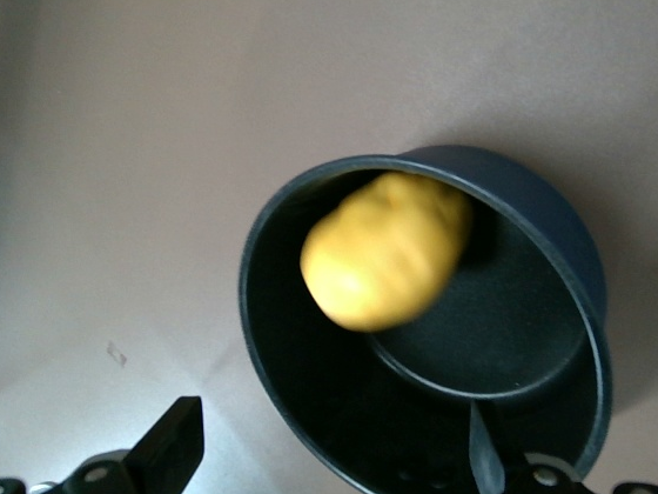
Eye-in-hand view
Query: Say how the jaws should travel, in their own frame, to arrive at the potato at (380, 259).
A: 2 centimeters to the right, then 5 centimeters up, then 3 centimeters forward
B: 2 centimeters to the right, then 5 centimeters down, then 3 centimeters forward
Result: A
